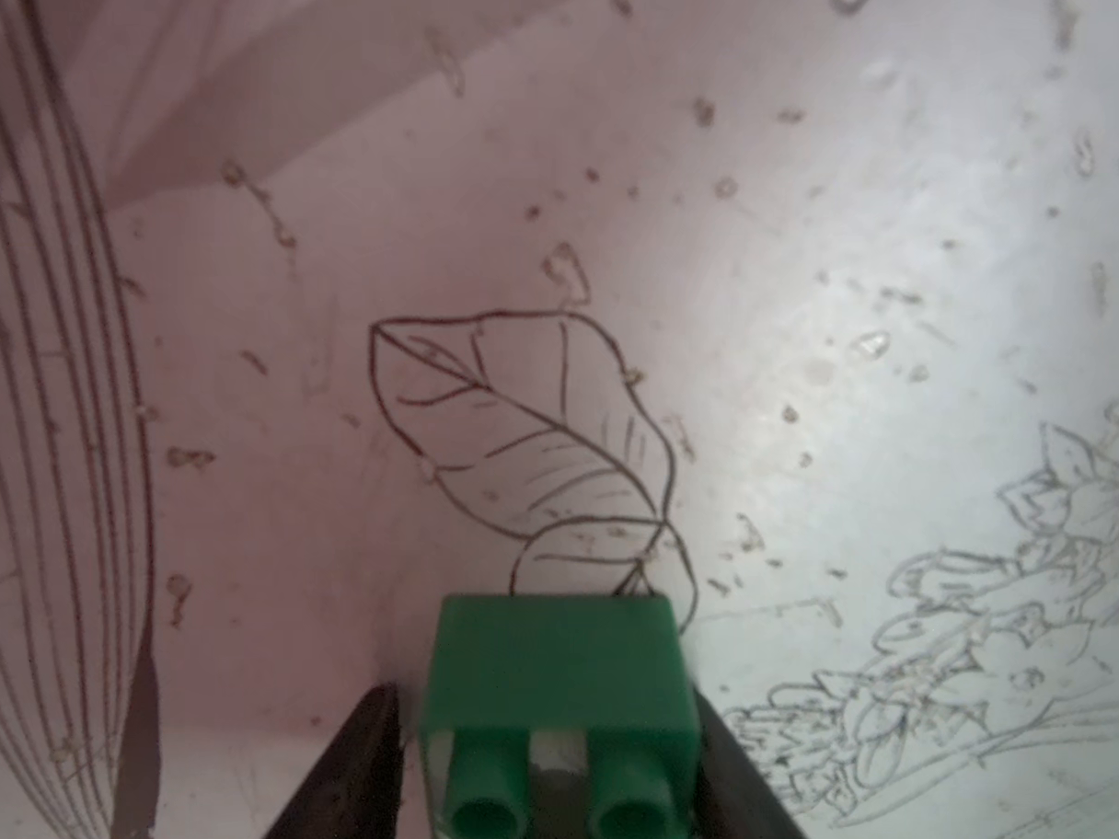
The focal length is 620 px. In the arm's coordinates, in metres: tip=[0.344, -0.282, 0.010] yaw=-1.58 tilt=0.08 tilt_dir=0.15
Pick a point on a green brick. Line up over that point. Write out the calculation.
Green brick: at (560, 664)
Where the gripper would land: (540, 725)
Offset right in the image ≈ 0.003 m
Offset up in the image ≈ 0.022 m
Image right, in the arm's axes = (cos(yaw), sin(yaw)) = (cos(-1.58), sin(-1.58)) = (-0.009, -1.000)
Image up, in the arm's axes = (-sin(yaw), cos(yaw)) = (1.000, -0.009)
Move = offset right · image right + offset up · image up = 0.003 · (-0.009, -1.000) + 0.022 · (1.000, -0.009) = (0.022, -0.003) m
New position = tip + move = (0.344, -0.282) + (0.022, -0.003) = (0.366, -0.285) m
Distance to move = √(0.022² + (-0.003)²) = 0.022 m
Already lined up (within 0.02 m)? 0.022 ≥ 0.02, so no
